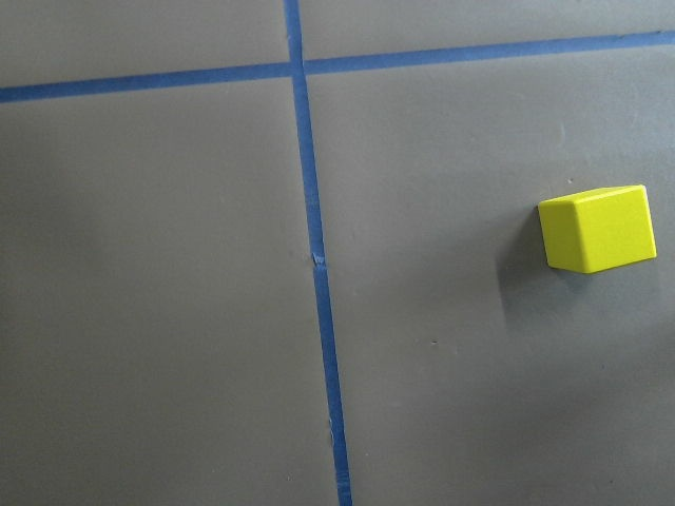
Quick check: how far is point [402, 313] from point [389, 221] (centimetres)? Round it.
Just about 7 centimetres.
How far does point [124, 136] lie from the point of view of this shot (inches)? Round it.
Maybe 13 inches.
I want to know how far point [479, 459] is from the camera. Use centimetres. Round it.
I'd estimate 37 centimetres.
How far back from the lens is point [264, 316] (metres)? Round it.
Roughly 0.35 metres.
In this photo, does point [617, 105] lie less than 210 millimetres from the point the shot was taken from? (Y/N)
N
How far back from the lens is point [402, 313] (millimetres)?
356 millimetres or so.
